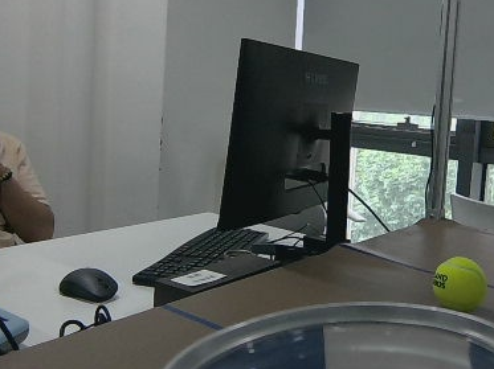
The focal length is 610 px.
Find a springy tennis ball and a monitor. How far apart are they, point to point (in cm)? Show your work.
Springy tennis ball: at (458, 277), depth ≈ 77.7 cm
Monitor: at (294, 95), depth ≈ 114.3 cm
Gap across the image ≈ 33.6 cm
Depth gap = 114.3 - 77.7 = 36.6 cm
Distance = √(gap across the image² + depth gap²) = √(33.6² + 36.6²) = 49.7 cm
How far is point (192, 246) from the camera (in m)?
1.34
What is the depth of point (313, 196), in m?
1.27
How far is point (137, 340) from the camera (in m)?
0.64
